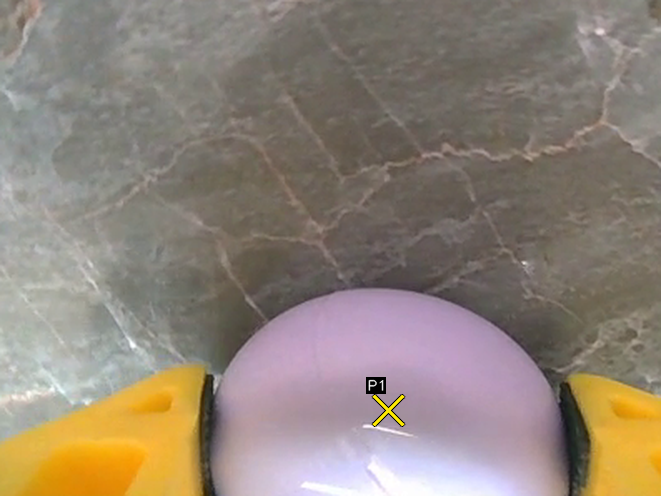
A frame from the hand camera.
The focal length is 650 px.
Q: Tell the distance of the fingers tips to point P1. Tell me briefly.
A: Straight-line range from the fingertips to point P1: 1.5 cm.
